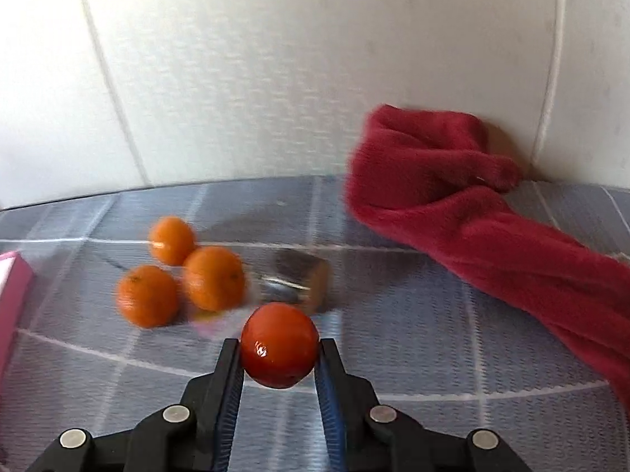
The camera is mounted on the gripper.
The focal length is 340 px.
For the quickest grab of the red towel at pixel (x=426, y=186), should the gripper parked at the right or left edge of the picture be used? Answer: right
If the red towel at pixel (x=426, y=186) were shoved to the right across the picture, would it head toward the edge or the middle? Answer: the edge
